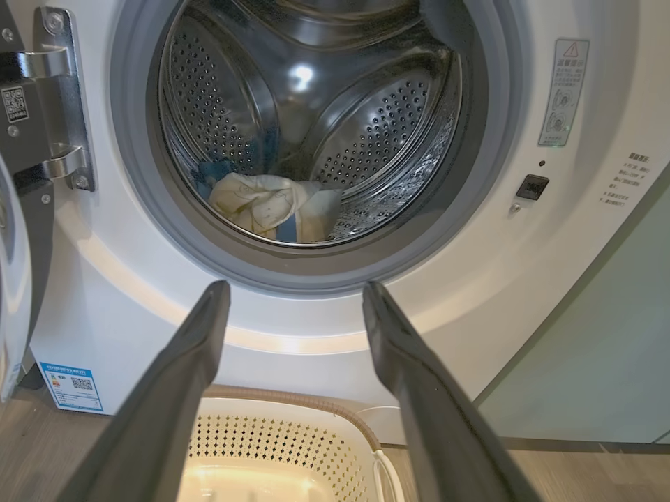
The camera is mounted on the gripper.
Q1. Camera-to-point at (120, 189) range? Round it. Tell me briefly.
A1. The point at (120, 189) sits about 0.28 m away.

Q2. depth from camera for the QR code tag at (14, 104)
Round it. Tell me briefly.
A2. The QR code tag at (14, 104) sits about 0.18 m away.

Q3. Report the point-to-point distance between the point at (551, 147) and the QR code tag at (14, 104). Round it. Tell me briefly.
A3. About 0.39 m.

Q4. Of the point at (551, 79) and the point at (592, 380), which is a longer way from the camera? Tell me briefly.
A4. The point at (592, 380) is the farther one.

